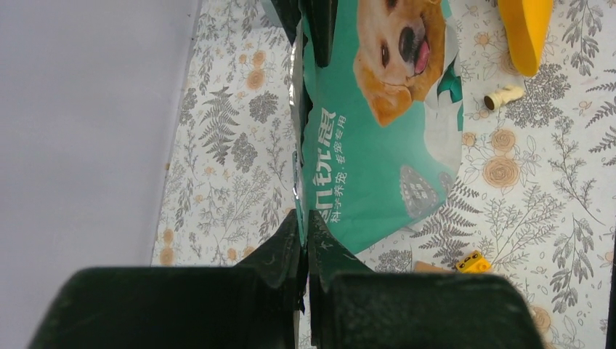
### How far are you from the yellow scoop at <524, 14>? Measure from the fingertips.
376 mm

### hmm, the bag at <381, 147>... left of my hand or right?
right

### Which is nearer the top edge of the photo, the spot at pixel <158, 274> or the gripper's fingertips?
the gripper's fingertips

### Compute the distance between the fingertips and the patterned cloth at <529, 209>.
350 mm

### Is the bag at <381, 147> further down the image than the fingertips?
no

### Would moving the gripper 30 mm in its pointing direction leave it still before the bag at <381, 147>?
yes

